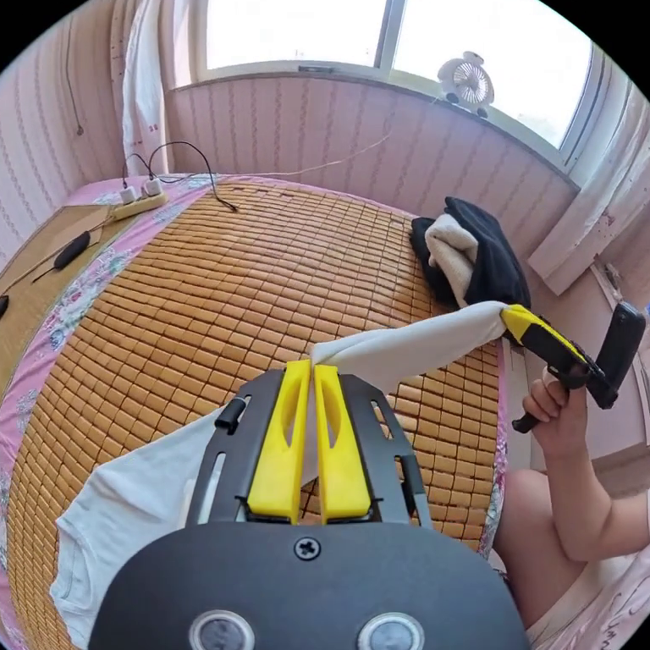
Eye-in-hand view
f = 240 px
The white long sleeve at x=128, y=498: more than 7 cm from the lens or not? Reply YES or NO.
YES
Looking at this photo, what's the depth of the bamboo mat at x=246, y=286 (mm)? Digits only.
410
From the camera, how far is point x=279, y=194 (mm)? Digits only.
630
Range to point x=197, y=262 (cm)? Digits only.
43.6
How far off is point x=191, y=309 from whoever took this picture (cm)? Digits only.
36.9
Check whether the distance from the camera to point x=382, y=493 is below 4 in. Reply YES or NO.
YES
